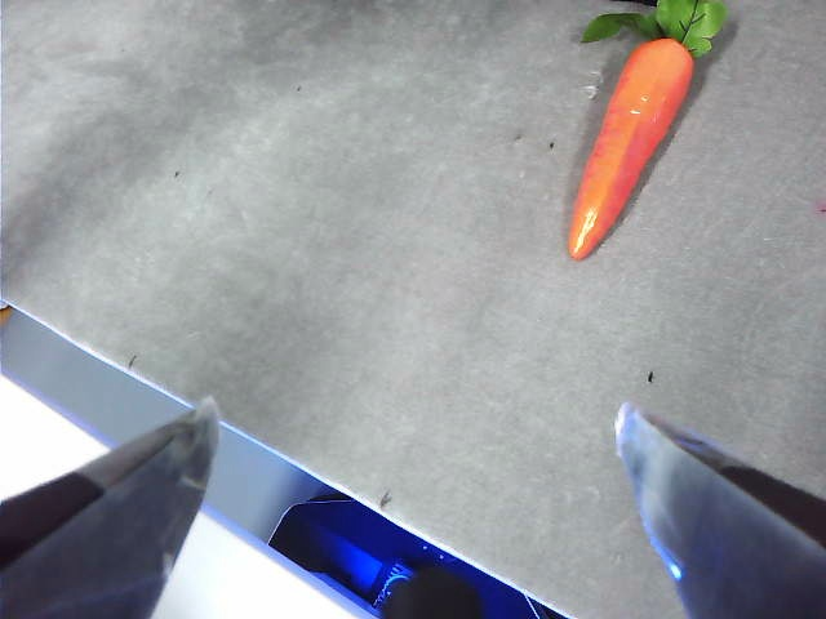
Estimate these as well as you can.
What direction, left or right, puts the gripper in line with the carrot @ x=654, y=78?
Right
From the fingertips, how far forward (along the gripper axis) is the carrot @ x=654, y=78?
24.8 cm
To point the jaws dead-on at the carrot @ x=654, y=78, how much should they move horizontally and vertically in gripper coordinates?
Right: 13.5 cm, then up: 7.4 cm
